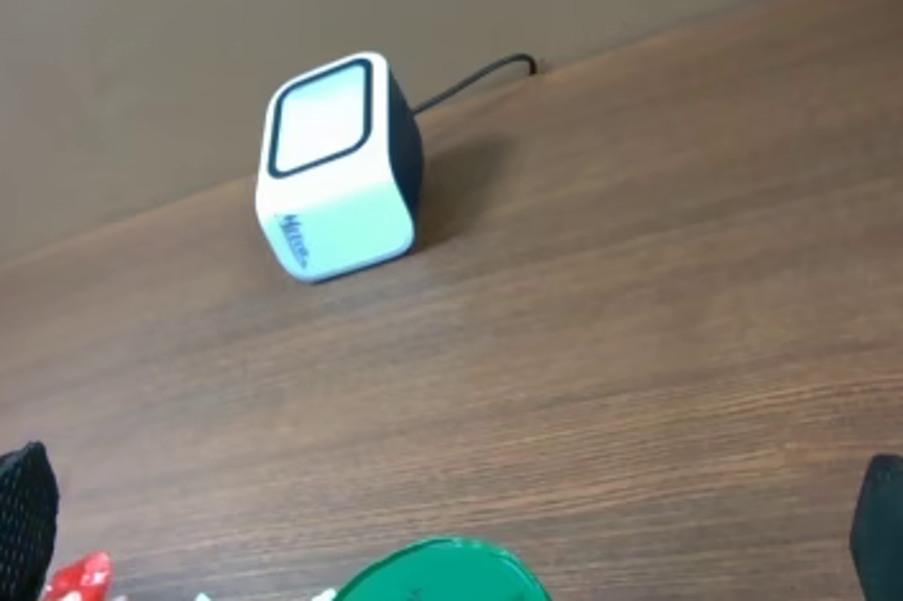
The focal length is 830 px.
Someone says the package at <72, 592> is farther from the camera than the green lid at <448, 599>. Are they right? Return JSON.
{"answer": "yes"}
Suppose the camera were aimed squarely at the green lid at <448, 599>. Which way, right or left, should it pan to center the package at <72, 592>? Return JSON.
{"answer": "left"}
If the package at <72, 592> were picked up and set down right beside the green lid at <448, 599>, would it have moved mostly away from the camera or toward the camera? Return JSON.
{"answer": "toward the camera"}
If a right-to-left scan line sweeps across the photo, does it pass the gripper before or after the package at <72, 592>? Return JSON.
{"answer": "before"}
